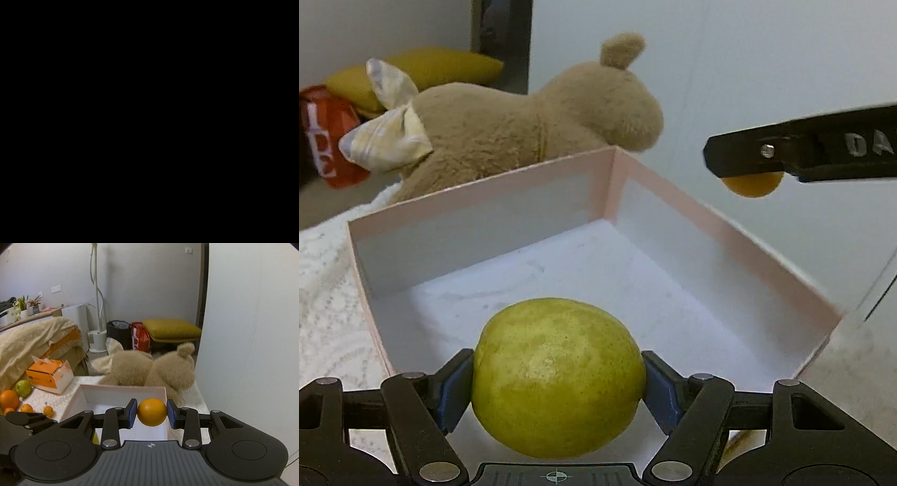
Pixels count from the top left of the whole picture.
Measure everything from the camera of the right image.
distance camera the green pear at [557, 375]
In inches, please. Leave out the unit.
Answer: 4.2
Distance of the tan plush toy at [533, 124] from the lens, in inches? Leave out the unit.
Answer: 10.9
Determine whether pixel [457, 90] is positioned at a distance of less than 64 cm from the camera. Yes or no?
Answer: Yes
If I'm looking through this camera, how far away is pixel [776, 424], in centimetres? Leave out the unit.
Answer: 7.2
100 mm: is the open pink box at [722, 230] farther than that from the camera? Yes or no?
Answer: Yes
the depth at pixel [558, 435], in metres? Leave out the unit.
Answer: 0.106
